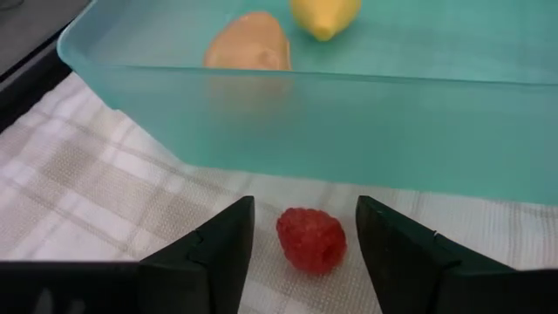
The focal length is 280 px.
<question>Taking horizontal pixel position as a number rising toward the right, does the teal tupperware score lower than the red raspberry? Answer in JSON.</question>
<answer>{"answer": "no"}</answer>
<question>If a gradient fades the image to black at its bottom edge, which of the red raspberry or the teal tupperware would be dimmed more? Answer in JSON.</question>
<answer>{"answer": "the red raspberry"}</answer>
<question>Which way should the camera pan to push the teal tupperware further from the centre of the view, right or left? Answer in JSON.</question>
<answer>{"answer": "left"}</answer>
